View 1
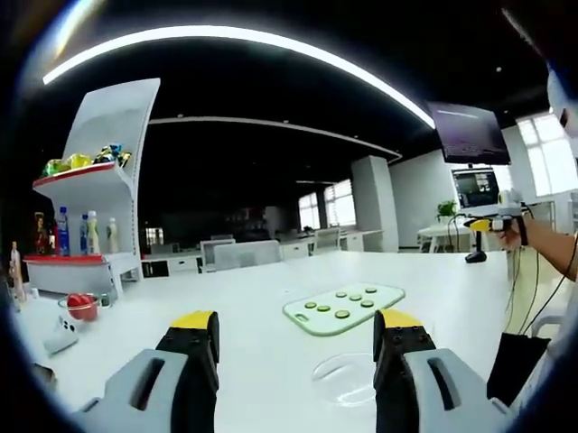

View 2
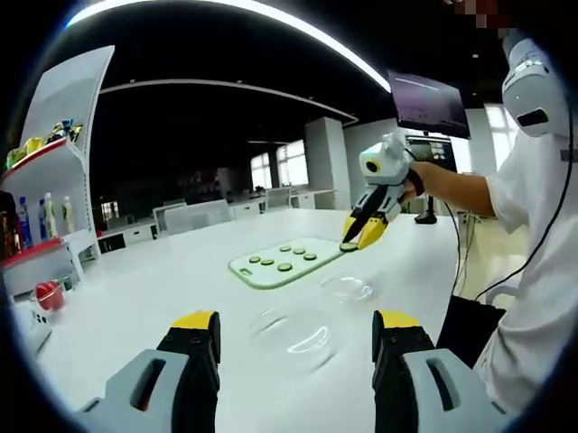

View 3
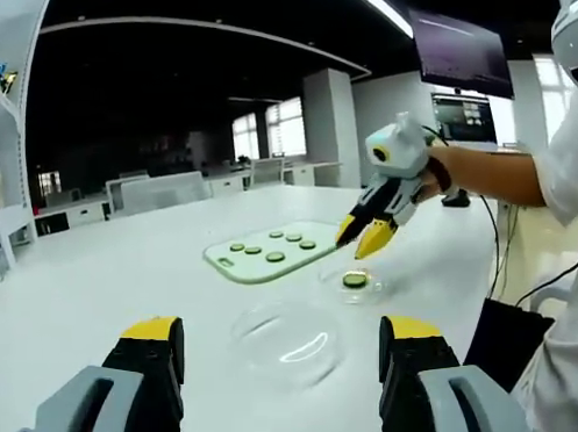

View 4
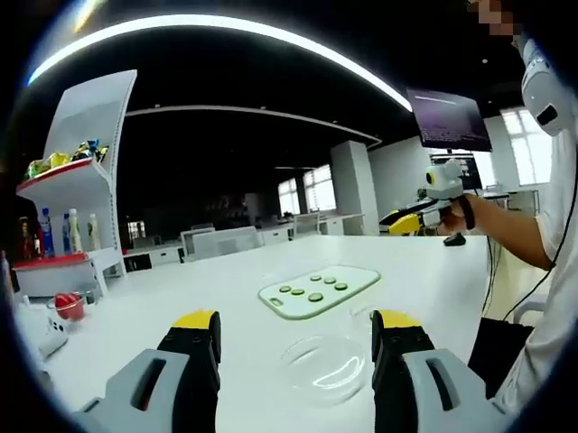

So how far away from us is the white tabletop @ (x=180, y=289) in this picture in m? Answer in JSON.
{"estimate_m": 0.52}
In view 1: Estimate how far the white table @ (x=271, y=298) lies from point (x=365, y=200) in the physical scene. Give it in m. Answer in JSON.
{"estimate_m": 4.46}
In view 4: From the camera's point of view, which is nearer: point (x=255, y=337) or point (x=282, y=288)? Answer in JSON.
{"estimate": "point (x=255, y=337)"}
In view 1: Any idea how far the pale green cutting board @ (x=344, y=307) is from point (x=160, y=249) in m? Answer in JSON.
{"estimate_m": 3.56}
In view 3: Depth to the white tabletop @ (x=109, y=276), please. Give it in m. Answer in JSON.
{"estimate_m": 0.36}
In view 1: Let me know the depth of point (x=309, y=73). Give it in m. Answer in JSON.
{"estimate_m": 2.02}
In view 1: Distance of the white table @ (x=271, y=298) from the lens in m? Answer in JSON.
{"estimate_m": 0.54}
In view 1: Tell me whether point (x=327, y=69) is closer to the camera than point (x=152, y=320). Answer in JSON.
{"estimate": false}
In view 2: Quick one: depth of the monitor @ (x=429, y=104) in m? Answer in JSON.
{"estimate_m": 0.69}
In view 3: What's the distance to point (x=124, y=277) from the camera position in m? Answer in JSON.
{"estimate_m": 0.36}
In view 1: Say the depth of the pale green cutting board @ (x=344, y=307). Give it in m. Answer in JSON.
{"estimate_m": 0.39}
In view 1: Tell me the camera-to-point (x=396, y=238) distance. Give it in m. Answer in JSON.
{"estimate_m": 4.29}
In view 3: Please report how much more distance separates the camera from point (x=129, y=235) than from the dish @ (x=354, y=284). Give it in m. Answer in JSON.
{"estimate_m": 0.31}
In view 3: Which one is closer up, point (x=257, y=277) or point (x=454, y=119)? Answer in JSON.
{"estimate": "point (x=257, y=277)"}
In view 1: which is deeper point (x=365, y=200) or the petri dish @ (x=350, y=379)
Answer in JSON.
{"estimate": "point (x=365, y=200)"}
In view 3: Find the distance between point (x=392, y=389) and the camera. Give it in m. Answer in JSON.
{"estimate_m": 0.06}
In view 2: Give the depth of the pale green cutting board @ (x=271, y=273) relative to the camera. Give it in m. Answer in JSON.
{"estimate_m": 0.39}
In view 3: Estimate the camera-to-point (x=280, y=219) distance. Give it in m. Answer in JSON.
{"estimate_m": 0.68}
